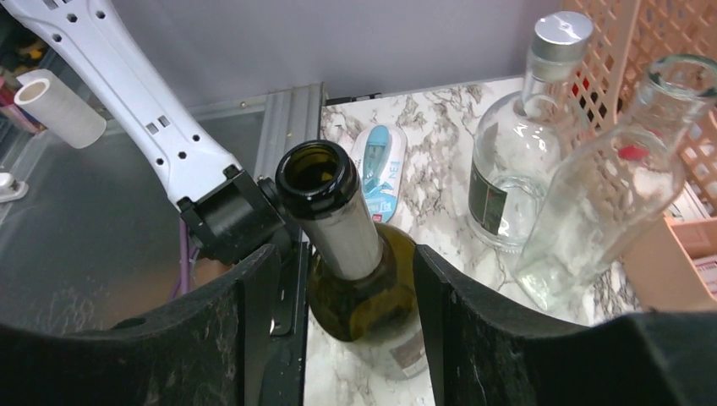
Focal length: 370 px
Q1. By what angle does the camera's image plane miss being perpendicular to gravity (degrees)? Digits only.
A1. 34

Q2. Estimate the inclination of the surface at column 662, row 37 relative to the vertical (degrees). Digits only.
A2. 0

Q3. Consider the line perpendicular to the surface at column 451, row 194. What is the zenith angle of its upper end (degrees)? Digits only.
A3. 0

